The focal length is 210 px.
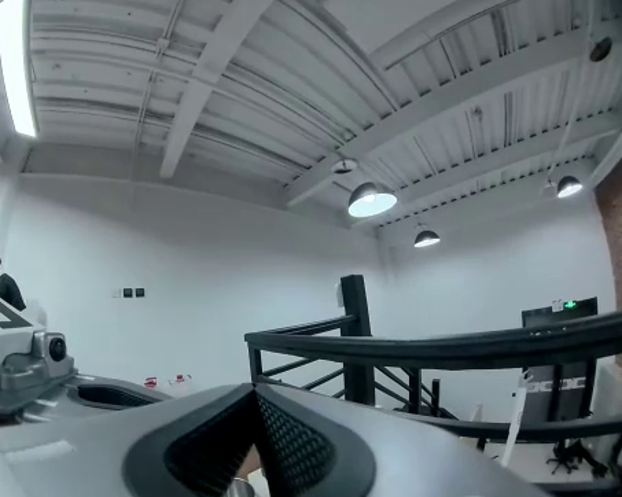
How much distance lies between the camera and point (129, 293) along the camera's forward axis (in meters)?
1.46

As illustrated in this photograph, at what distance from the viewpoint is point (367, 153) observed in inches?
94.67

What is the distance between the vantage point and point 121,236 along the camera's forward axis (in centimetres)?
152.1

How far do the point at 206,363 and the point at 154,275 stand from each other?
110.2 centimetres

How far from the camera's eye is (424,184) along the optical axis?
3708 millimetres

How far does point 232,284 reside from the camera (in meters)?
2.30

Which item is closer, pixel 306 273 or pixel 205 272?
pixel 205 272

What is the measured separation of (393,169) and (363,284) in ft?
7.74

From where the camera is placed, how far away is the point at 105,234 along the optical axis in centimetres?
140.1

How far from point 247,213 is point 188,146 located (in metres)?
1.13

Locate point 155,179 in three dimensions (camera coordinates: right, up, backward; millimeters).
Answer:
(-1664, 847, -1880)

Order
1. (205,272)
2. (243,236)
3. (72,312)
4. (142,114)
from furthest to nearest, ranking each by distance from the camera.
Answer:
(243,236) > (205,272) > (142,114) > (72,312)

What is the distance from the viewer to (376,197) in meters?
2.10

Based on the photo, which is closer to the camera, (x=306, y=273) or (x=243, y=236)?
(x=243, y=236)

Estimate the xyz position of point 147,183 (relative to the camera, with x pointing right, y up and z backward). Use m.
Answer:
(-1.717, 0.789, -1.803)

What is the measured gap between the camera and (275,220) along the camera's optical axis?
308.4 cm

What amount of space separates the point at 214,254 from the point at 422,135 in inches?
121.74

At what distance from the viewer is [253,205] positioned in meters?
2.84

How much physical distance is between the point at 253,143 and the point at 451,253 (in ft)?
15.67

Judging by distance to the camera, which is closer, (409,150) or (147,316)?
(147,316)

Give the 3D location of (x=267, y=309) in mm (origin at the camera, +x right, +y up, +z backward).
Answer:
(-554, -790, -2562)

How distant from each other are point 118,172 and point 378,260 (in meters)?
5.48

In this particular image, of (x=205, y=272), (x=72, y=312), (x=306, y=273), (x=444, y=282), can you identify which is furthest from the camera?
(x=444, y=282)
